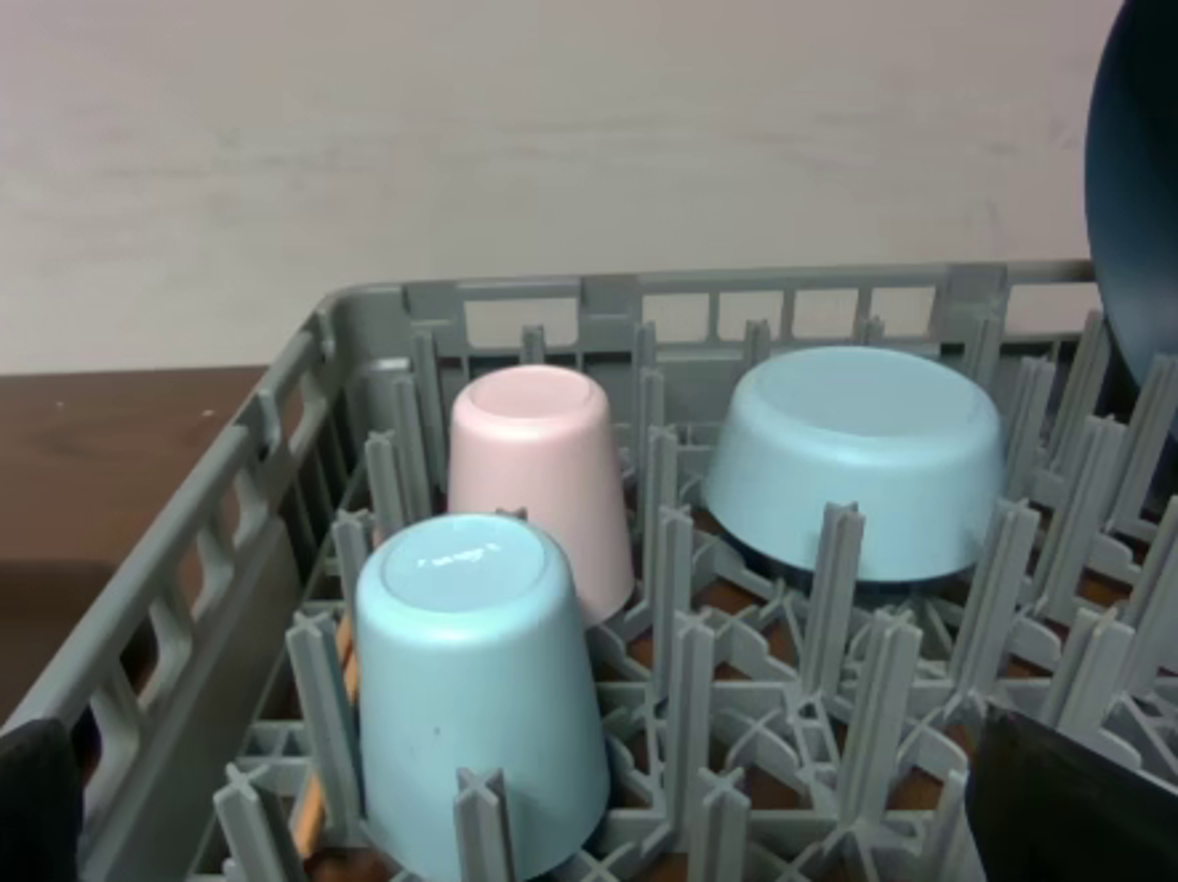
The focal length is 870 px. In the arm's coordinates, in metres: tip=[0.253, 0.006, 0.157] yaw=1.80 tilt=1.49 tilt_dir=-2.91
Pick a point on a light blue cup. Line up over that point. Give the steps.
Light blue cup: pixel (470, 638)
Spot straight below the gripper: below the picture
Offset right in the picture ≈ -0.019 m
Offset up in the picture ≈ 0.096 m
Picture right, in the arm's axes = (cos(yaw), sin(yaw)) = (cos(1.80), sin(1.80)) = (-0.227, 0.974)
Picture up, in the arm's axes = (-sin(yaw), cos(yaw)) = (-0.974, -0.227)
Move = offset right · picture right + offset up · picture up = -0.019 · (-0.227, 0.974) + 0.096 · (-0.974, -0.227) = (-0.089, -0.040) m
New position = tip + move = (0.253, 0.006) + (-0.089, -0.040) = (0.164, -0.034) m
Length of the move = √((-0.089)² + (-0.040)²) = 0.098 m
Already lined up (within 0.02 m)? 0.098 ≥ 0.02, so no
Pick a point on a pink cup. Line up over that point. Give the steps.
Pink cup: pixel (534, 464)
Spot straight below the gripper: below the picture
Offset right in the picture ≈ -0.004 m
Offset up in the picture ≈ 0.194 m
Picture right, in the arm's axes = (cos(yaw), sin(yaw)) = (cos(1.80), sin(1.80)) = (-0.227, 0.974)
Picture up, in the arm's axes = (-sin(yaw), cos(yaw)) = (-0.974, -0.227)
Move = offset right · picture right + offset up · picture up = -0.004 · (-0.227, 0.974) + 0.194 · (-0.974, -0.227) = (-0.188, -0.048) m
New position = tip + move = (0.253, 0.006) + (-0.188, -0.048) = (0.065, -0.042) m
Length of the move = √((-0.188)² + (-0.048)²) = 0.194 m
Already lined up (within 0.02 m)? 0.194 ≥ 0.02, so no
